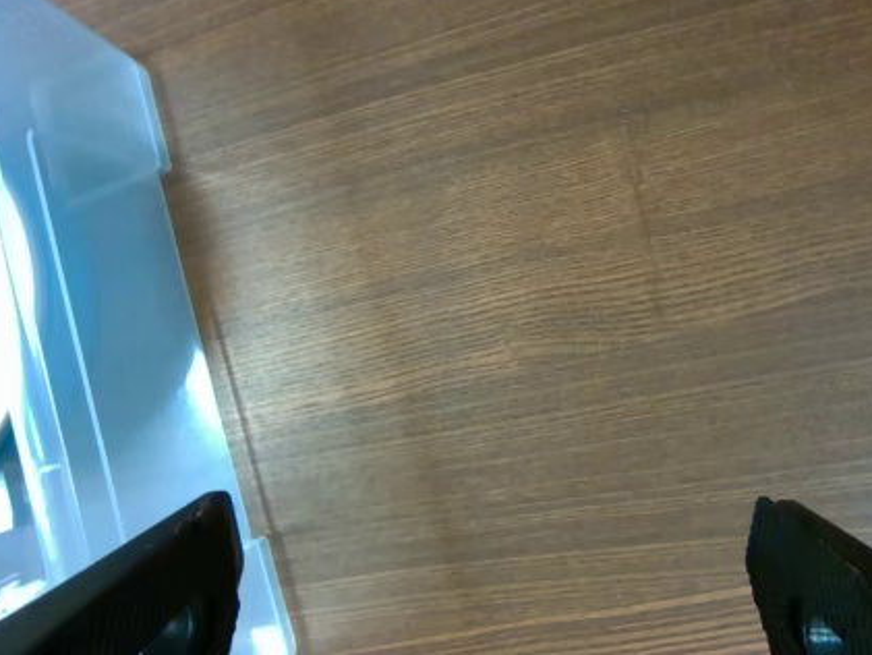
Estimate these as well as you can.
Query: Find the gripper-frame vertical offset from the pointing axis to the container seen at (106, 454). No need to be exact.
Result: The gripper should go 9cm down.
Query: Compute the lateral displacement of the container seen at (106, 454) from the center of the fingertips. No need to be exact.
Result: 15cm left, roughly.
